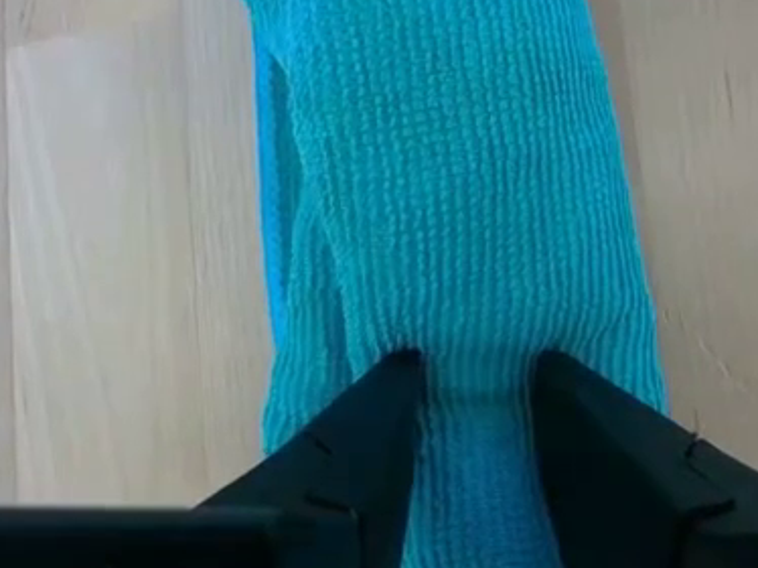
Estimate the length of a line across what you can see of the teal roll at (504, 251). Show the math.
Real size ~ 6.9 cm
Edge pixels: (266, 280), (637, 236)
Size in the image = sqrt((637 - 266)**2 + (280 - 236)**2) = 374 px
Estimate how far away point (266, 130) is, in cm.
13.2
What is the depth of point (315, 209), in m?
0.111
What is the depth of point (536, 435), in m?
0.105
